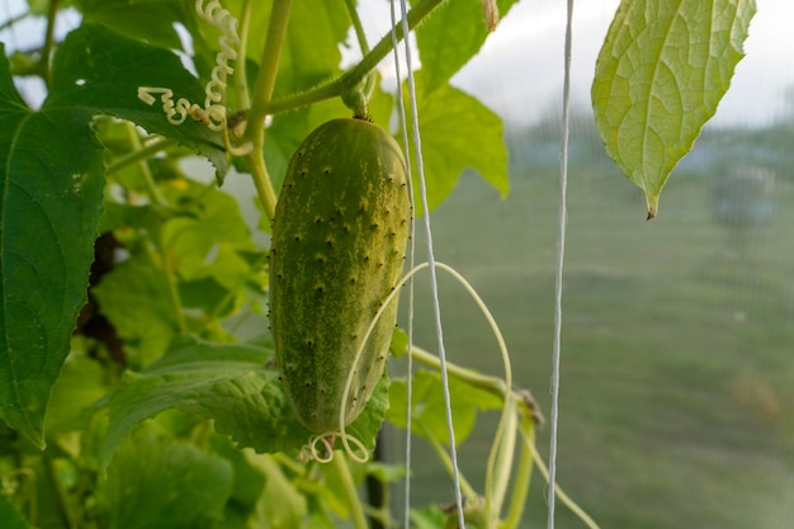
### Has the large green leaf at (222, 397) got more than 60 centimetres of space between it and the camera? Reply YES or NO.
NO

### i need the depth for the green cucumber at (336, 267)
(Unit: centimeters)
Around 37.9 centimetres.

### Please compute the straight-line distance between the green cucumber at (336, 267) and the large green leaf at (222, 397). (Unit: centimeters)
That's roughly 9.7 centimetres.

### What distance is the surface at (1, 240) from the camera at in centimeters?
I'd say 37.8 centimetres.

### the camera and the surface at (66, 66) more than 20 centimetres apart? Reply YES or NO.
YES

